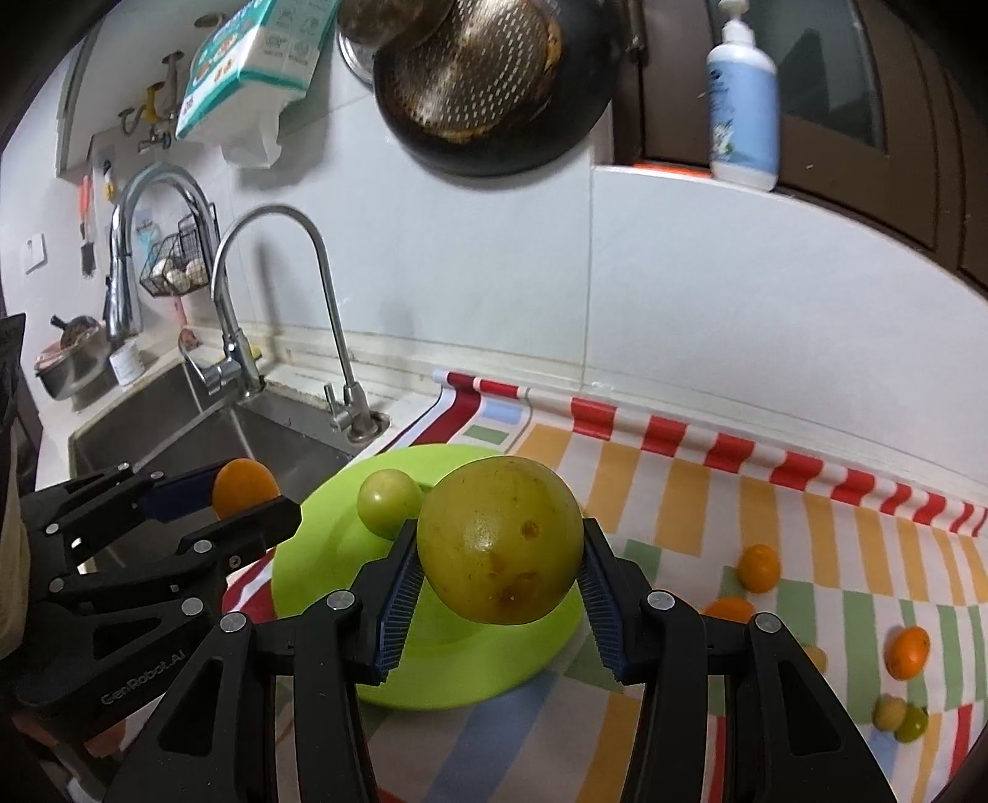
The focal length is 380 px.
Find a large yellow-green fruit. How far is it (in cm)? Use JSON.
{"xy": [499, 541], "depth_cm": 8.5}
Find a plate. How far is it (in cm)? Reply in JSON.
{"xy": [322, 556], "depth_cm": 23.6}
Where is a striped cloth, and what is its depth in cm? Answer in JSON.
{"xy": [679, 487], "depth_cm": 29.5}
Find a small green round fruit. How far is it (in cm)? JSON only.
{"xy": [388, 502], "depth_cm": 24.4}
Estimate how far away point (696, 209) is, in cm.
22.7
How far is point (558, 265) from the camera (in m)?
0.31
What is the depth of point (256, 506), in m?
0.12
